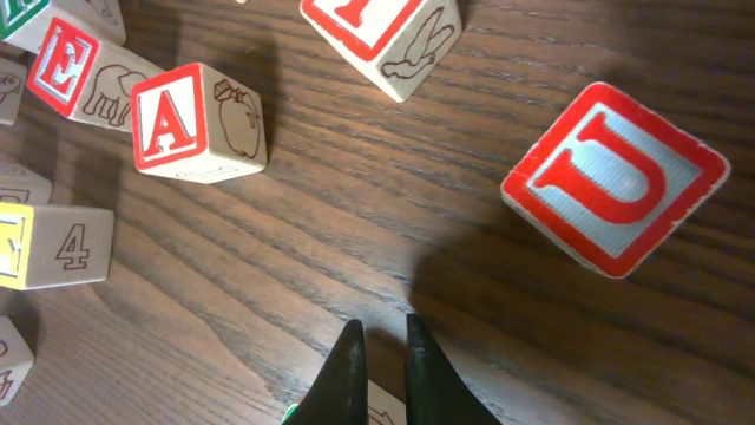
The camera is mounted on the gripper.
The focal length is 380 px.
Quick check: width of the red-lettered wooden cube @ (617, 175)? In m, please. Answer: 0.030 metres
